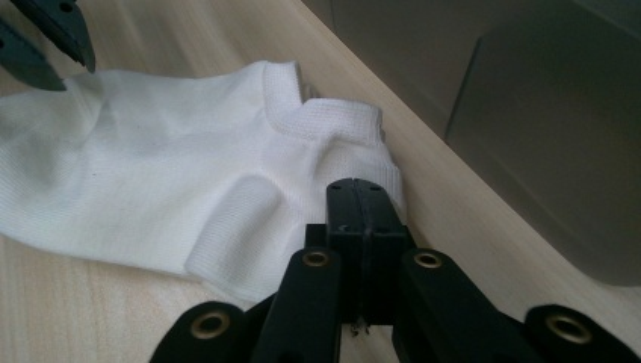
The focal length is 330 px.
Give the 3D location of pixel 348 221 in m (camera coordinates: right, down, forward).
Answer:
(0.007, 0.009, 0.075)

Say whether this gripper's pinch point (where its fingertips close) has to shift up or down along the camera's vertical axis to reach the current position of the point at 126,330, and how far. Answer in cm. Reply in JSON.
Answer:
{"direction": "down", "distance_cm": 4.2}

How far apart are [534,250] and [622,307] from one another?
0.087 feet

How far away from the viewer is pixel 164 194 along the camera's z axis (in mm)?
96

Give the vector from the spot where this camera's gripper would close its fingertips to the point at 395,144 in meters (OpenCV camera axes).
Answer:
(0.021, -0.023, 0.017)

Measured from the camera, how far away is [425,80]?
0.370 feet

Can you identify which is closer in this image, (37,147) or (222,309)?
(222,309)

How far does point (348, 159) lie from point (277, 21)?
11.1 cm

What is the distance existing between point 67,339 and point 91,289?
0.055 feet

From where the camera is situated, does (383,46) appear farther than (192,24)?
No

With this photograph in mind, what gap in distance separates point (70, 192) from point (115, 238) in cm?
2.1

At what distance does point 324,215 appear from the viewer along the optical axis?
9.0 centimetres

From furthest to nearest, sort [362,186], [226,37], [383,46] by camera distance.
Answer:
[226,37], [383,46], [362,186]

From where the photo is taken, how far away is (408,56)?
11.3cm

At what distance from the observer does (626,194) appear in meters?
0.07

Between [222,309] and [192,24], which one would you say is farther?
[192,24]

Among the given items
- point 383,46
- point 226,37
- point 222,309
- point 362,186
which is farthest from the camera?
point 226,37

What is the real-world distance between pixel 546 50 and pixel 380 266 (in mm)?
57

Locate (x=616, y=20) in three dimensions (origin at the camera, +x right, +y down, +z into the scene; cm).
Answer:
(4.4, -2.4, 4.9)

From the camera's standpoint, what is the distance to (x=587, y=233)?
89 mm

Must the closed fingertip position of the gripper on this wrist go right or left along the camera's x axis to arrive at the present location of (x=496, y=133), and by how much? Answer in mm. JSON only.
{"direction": "right", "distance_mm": 43}

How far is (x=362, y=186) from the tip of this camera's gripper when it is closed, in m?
0.03

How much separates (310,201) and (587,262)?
84 millimetres

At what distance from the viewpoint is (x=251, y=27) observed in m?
0.17

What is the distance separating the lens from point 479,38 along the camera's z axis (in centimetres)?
8.1

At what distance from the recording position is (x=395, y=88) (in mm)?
135

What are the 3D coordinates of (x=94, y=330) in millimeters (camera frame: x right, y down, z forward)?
(-77, 51, 111)
